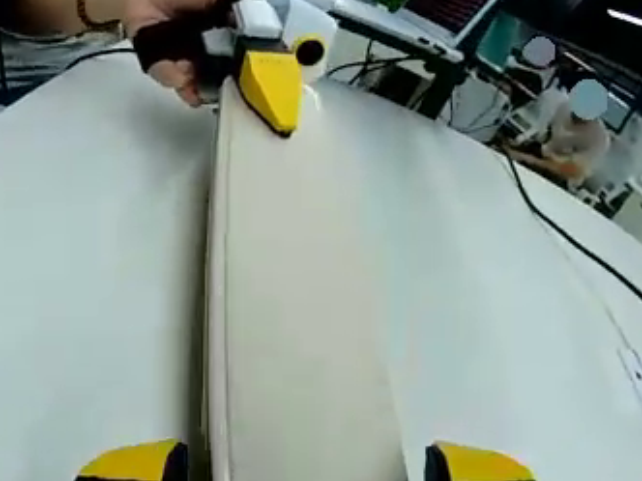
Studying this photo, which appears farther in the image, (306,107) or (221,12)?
(221,12)

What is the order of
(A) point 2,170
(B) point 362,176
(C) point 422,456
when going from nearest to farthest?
(C) point 422,456 → (A) point 2,170 → (B) point 362,176

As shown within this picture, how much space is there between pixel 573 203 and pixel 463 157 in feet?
1.039

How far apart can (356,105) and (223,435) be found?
49.1cm

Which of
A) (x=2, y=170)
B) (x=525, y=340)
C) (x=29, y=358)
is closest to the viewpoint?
(x=29, y=358)

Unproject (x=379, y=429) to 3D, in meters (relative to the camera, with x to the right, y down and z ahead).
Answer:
(0.017, 0.054, 0.108)

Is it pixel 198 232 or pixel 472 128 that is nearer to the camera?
pixel 198 232

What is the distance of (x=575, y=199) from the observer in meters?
0.715

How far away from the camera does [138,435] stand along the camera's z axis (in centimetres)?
12.0

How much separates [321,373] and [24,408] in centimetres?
10.6

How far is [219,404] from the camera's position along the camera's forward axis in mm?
95

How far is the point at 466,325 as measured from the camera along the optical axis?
0.244m

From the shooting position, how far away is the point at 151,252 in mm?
190

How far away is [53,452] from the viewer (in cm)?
10.0

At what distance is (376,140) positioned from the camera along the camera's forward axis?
17.30 inches

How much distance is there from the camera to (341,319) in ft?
0.416

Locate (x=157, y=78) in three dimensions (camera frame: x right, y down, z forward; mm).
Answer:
(-113, -115, 254)

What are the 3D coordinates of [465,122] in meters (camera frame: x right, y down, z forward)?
(0.715, -0.592, 1.888)

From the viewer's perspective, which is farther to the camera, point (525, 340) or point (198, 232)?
point (525, 340)

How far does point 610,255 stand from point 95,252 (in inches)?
26.44

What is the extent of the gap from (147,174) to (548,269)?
0.371 meters

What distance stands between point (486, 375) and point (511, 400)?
0.022 m

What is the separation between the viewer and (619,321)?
0.361m
